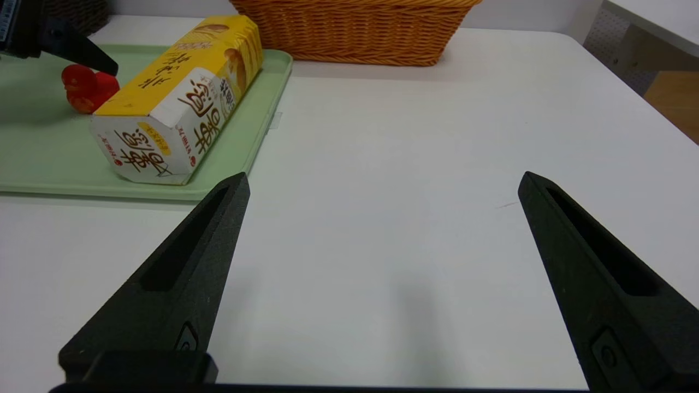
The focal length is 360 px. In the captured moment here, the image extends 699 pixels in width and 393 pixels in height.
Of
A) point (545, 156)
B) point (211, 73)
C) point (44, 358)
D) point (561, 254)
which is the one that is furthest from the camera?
point (545, 156)

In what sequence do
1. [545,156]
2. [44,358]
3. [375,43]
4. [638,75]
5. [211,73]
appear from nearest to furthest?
1. [44,358]
2. [211,73]
3. [545,156]
4. [375,43]
5. [638,75]

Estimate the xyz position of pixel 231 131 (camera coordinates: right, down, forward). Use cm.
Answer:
(-11.1, -6.1, 32.4)

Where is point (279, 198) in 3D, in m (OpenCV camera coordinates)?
(-0.055, 0.000, 0.266)

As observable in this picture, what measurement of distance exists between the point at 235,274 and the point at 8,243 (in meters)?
0.155

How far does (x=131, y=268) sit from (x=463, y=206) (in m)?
0.228

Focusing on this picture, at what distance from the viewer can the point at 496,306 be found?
0.205m

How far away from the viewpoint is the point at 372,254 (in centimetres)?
23.1

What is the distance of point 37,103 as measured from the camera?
0.354 m

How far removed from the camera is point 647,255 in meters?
0.236

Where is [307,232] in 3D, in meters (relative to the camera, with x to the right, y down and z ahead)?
(-0.031, 0.023, 0.243)

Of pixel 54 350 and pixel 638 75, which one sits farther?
pixel 638 75

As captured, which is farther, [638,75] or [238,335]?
[638,75]

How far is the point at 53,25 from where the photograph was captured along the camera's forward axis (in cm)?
27.3

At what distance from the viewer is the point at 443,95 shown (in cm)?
39.3

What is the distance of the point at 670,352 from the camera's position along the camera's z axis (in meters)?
0.060

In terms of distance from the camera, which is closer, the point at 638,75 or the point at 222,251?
the point at 222,251

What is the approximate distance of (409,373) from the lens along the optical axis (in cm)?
17.6

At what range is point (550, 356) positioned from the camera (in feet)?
0.605

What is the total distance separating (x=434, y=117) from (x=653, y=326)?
0.314 m

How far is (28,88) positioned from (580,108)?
0.595 metres

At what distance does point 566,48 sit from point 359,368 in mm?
545

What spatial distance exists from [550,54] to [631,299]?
529mm
